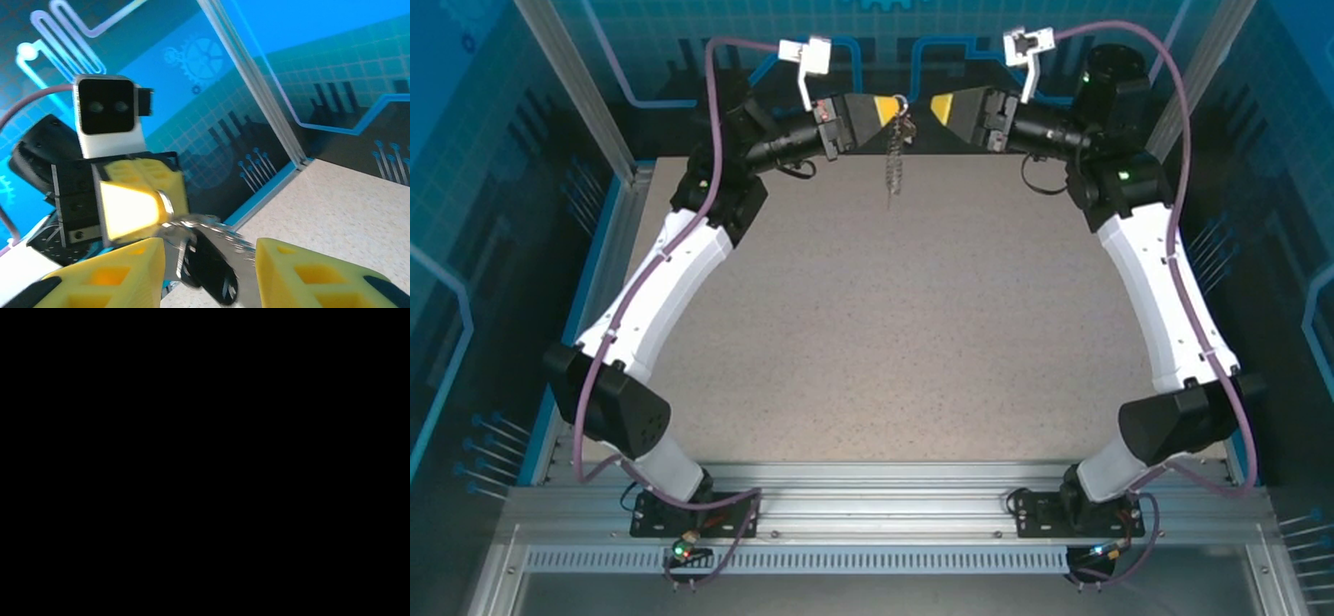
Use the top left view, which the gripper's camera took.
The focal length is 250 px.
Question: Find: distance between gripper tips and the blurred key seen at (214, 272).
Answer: About 46 mm.

